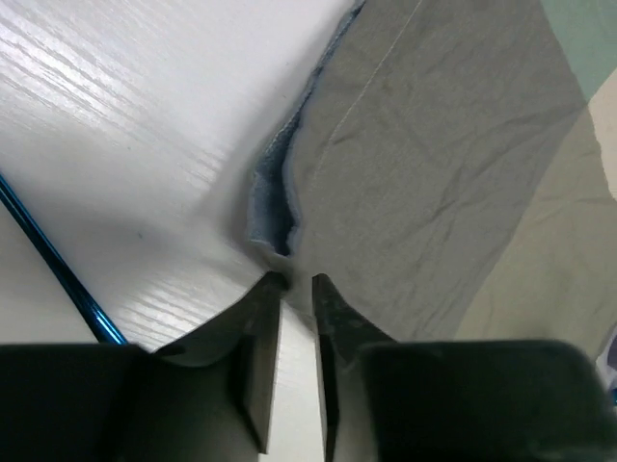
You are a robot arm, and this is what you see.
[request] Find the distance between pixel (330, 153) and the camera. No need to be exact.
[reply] 7 in
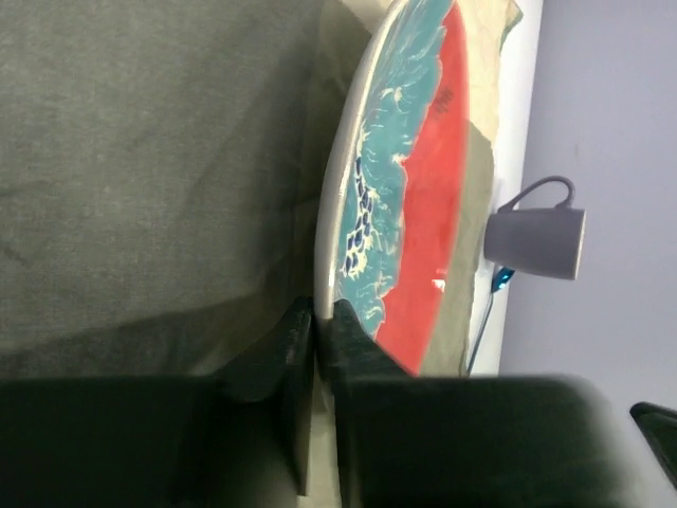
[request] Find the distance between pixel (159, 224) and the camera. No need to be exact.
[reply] 5 in
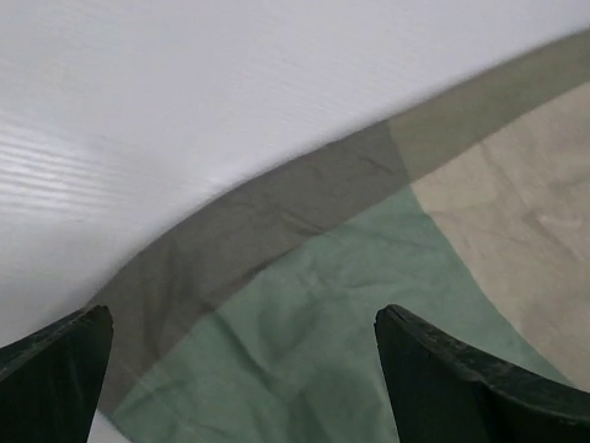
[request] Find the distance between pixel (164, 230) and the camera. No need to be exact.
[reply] 9 in
